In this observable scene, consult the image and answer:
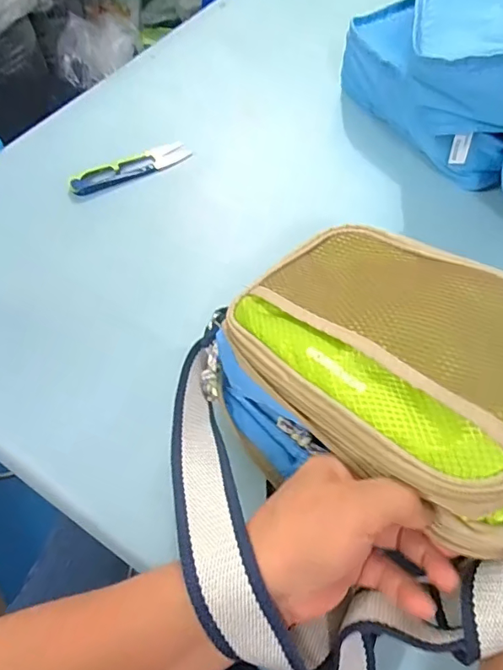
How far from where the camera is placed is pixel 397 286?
0.316m

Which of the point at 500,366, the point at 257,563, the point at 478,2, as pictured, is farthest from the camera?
the point at 478,2

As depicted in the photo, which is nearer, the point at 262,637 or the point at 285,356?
the point at 262,637

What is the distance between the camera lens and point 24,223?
449mm

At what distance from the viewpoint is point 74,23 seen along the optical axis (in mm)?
1395

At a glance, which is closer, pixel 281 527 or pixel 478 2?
pixel 281 527

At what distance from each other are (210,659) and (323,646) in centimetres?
5.9

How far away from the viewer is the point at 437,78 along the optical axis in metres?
0.416

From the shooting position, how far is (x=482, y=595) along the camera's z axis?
23.5 centimetres

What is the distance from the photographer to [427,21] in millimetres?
448

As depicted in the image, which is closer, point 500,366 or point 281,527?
point 281,527

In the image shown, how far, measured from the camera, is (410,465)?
23.9cm

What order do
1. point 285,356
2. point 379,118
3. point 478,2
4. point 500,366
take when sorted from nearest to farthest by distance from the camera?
point 500,366 → point 285,356 → point 478,2 → point 379,118

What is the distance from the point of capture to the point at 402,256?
1.116 ft

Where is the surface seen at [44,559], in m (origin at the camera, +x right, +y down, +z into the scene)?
(-0.206, 0.224, 0.502)

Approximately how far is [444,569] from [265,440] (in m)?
0.127

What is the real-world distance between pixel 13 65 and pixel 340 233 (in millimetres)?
1360

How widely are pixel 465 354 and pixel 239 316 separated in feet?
0.438

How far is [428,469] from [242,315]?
0.142m

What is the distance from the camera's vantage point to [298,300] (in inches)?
12.29

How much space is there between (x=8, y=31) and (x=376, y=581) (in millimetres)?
1544

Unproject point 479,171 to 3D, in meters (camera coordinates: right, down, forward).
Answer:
(0.217, -0.155, 0.479)

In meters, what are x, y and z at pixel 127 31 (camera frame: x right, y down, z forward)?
(-0.368, -0.903, 1.501)
